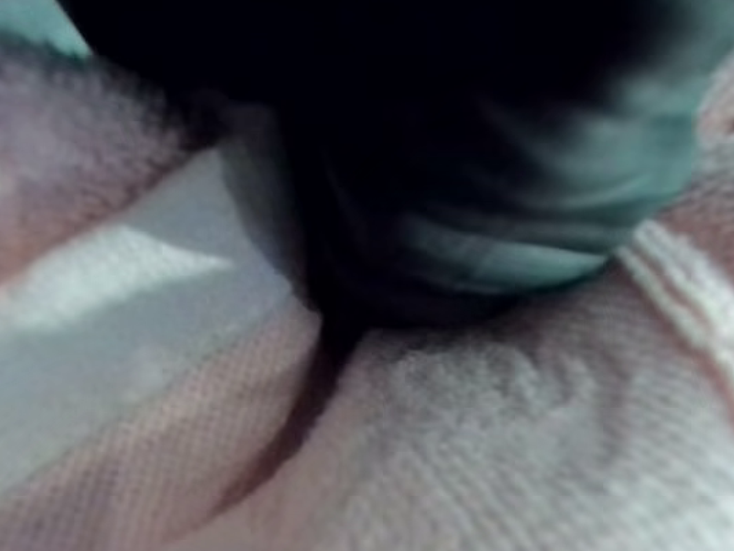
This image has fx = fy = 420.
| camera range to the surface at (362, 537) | 5.1 cm |
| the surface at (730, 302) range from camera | 5.8 cm |
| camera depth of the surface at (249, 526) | 6.1 cm |
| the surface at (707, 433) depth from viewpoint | 4.9 cm |
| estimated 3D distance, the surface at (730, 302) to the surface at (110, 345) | 8.9 cm |
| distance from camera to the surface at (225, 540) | 6.0 cm |
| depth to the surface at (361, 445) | 6.1 cm |
